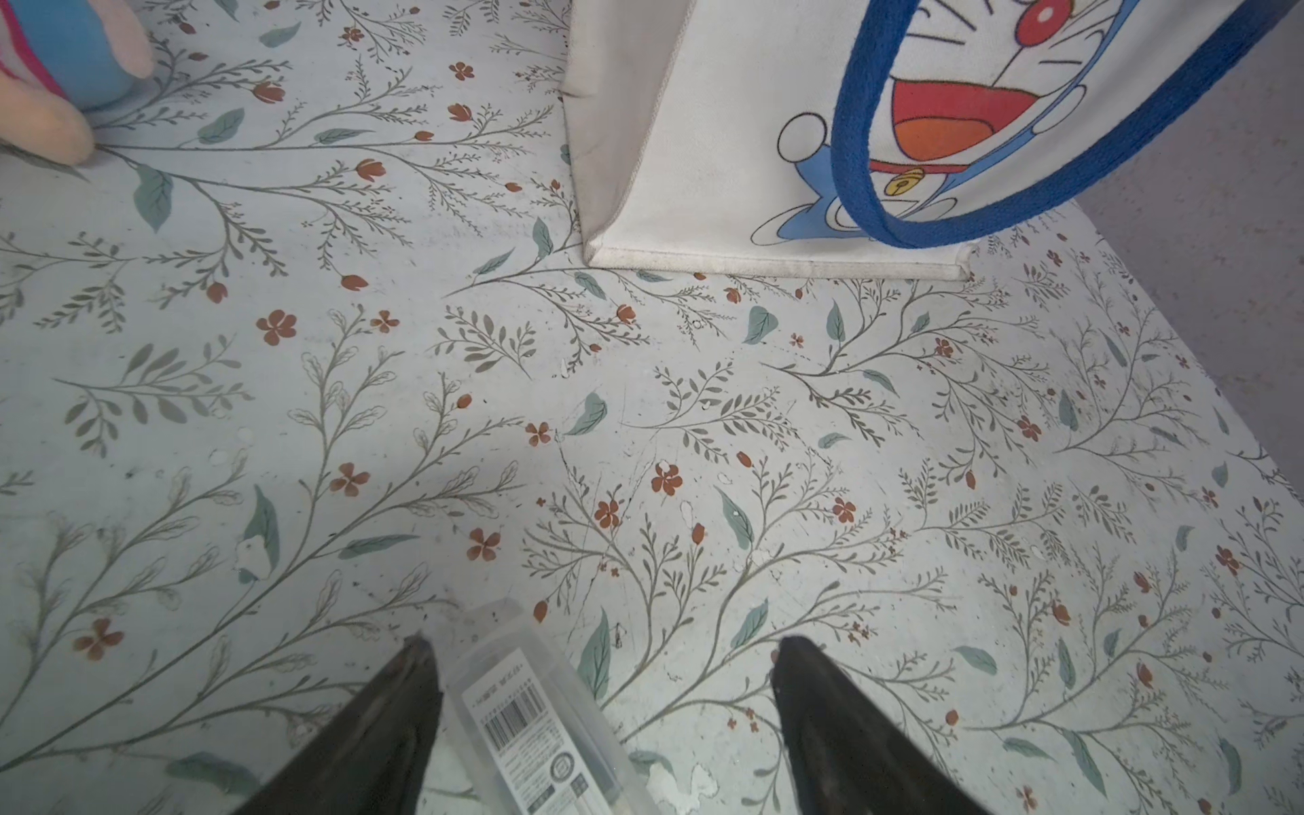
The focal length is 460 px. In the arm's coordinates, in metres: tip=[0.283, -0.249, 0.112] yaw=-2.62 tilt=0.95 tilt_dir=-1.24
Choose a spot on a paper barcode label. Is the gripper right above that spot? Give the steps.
Paper barcode label: at (523, 708)
Spot straight below the gripper: (557, 653)
Error right in the picture ≈ -0.010 m
Error up in the picture ≈ -0.018 m
Picture right, in the arm's axes = (cos(yaw), sin(yaw)) = (cos(-2.62), sin(-2.62)) = (-0.867, -0.498)
Picture up, in the arm's axes = (-sin(yaw), cos(yaw)) = (0.498, -0.867)
Move = error right * picture right + error up * picture up = -0.010 * (-0.867, -0.498) + (-0.018) * (0.498, -0.867) = (0.000, 0.021) m
Goal = tip + move = (0.283, -0.249) + (0.000, 0.021) = (0.283, -0.228) m
Distance to move = sqrt(0.000^2 + 0.021^2) = 0.021 m
Lined up (within 0.02 m)? 0.021 >= 0.02, so no
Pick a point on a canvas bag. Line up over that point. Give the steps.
Canvas bag: at (794, 137)
Spot straight below the gripper: (557, 653)
Error right in the picture ≈ 0.088 m
Error up in the picture ≈ 0.204 m
Picture right, in the arm's axes = (cos(yaw), sin(yaw)) = (cos(-2.62), sin(-2.62)) = (-0.867, -0.498)
Picture up, in the arm's axes = (-sin(yaw), cos(yaw)) = (0.498, -0.867)
Move = error right * picture right + error up * picture up = 0.088 * (-0.867, -0.498) + 0.204 * (0.498, -0.867) = (0.025, -0.221) m
Goal = tip + move = (0.283, -0.249) + (0.025, -0.221) = (0.308, -0.470) m
Distance to move = sqrt(0.025^2 + (-0.221)^2) = 0.222 m
Lined up to begin with (within 0.02 m)? 0.222 >= 0.02, so no
